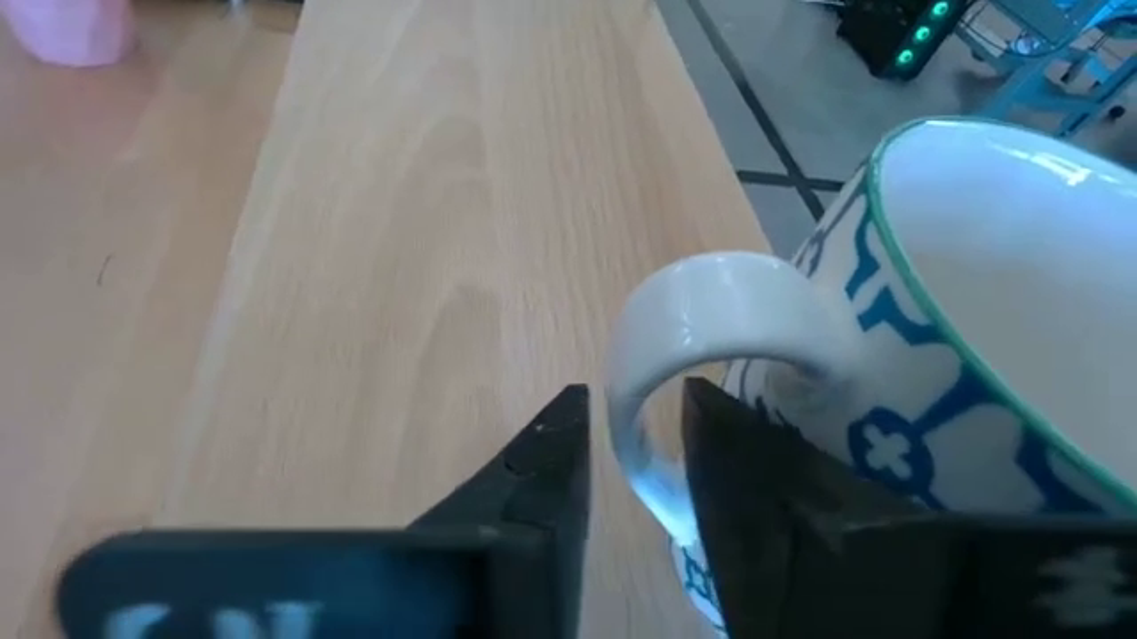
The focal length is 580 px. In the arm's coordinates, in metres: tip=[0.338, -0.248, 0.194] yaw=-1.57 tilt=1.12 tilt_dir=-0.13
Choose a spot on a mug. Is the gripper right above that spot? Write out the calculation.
Mug: pixel (930, 345)
Spot straight below the gripper: (623, 419)
Error right in the image ≈ 0.019 m
Error up in the image ≈ -0.018 m, after correcting for the viewing angle (in raw pixels, the point is above the landing spot)
Image right, in the arm's axes = (cos(yaw), sin(yaw)) = (cos(-1.57), sin(-1.57)) = (0.001, -1.000)
Image up, in the arm's axes = (-sin(yaw), cos(yaw)) = (1.000, 0.001)
Move = error right × image right + error up × image up = 0.019 × (0.001, -1.000) + (-0.018) × (1.000, 0.001) = (-0.018, -0.019) m
Goal = tip + move = (0.338, -0.248) + (-0.018, -0.019) = (0.320, -0.267) m
Length of the move = √((-0.018)² + (-0.019)²) = 0.026 m
Lined up (within 0.02 m)? 0.026 ≥ 0.02, so no
